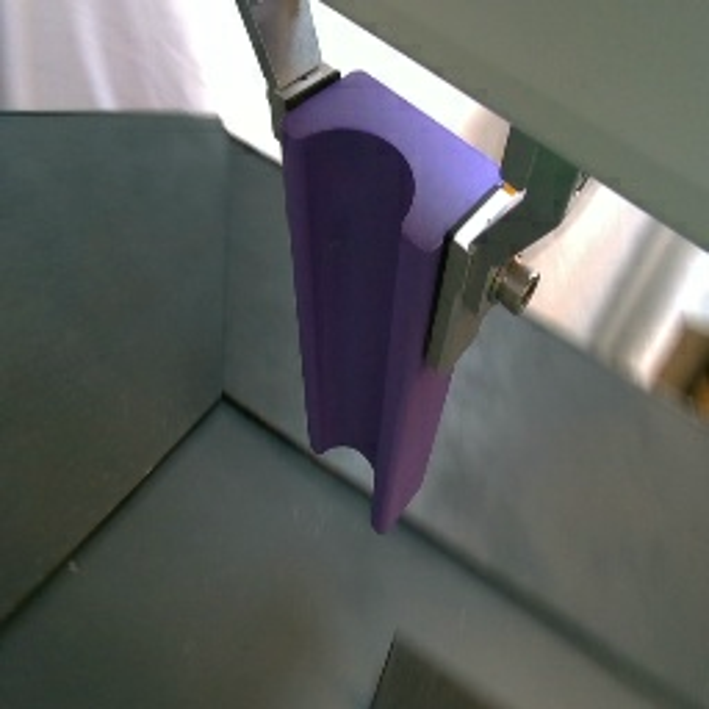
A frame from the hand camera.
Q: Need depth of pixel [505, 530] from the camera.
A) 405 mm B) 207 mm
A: A) 405 mm
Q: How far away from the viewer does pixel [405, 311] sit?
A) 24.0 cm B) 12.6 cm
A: B) 12.6 cm
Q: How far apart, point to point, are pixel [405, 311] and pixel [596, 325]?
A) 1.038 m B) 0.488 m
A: B) 0.488 m
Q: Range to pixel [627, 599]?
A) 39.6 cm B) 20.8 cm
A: A) 39.6 cm
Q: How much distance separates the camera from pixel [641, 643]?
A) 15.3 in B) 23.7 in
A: A) 15.3 in
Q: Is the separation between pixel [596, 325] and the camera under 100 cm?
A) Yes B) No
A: A) Yes
